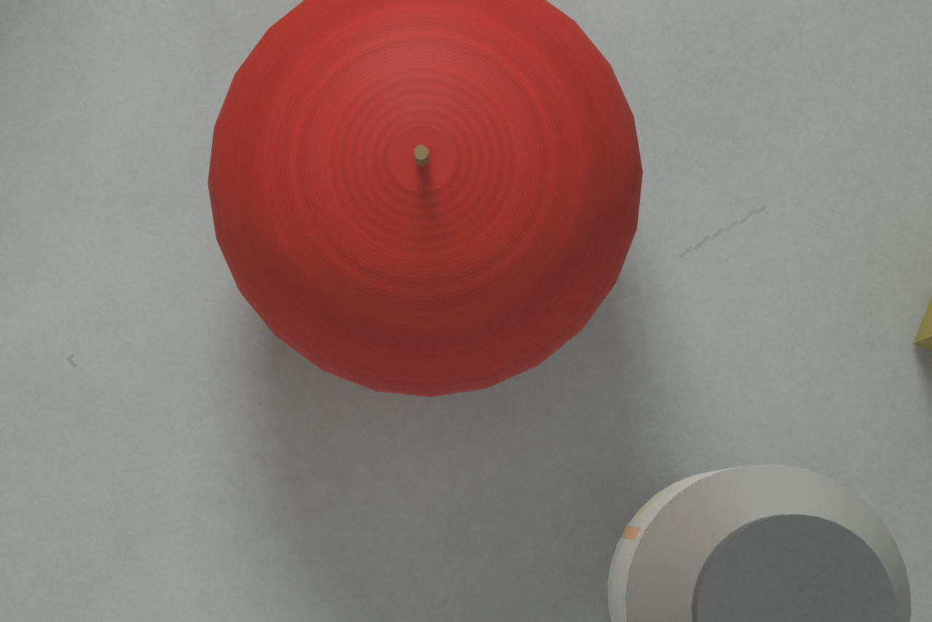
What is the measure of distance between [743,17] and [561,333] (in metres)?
0.089

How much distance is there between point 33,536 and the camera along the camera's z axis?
0.630 metres

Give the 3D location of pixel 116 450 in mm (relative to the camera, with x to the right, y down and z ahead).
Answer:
(-68, 27, 631)

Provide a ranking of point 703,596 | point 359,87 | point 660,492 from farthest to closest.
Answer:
1. point 660,492
2. point 359,87
3. point 703,596

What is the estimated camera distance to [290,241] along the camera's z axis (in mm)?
567

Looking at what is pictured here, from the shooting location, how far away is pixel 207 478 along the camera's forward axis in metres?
0.630

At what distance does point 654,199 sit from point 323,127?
0.094 meters

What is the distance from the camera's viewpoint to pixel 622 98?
58.9cm

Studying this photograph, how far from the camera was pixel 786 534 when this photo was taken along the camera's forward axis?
48.4cm

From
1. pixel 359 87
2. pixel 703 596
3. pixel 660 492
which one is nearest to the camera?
pixel 703 596

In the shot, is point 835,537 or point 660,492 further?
point 660,492

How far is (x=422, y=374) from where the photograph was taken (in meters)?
0.578

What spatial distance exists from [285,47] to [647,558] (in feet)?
0.389

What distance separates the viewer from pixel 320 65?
56.7 centimetres

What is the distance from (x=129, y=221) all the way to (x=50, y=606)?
77 mm

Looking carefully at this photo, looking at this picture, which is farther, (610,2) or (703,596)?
(610,2)

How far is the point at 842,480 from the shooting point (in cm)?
63.0

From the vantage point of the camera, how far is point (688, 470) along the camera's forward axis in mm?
630

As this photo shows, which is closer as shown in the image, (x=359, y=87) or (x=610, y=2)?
(x=359, y=87)

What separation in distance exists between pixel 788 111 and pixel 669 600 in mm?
152

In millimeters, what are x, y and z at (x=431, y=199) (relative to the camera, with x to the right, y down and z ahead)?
(-6, -19, 559)

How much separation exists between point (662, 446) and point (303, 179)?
106 millimetres

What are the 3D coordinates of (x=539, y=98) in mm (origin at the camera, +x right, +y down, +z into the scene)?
(13, -37, 566)
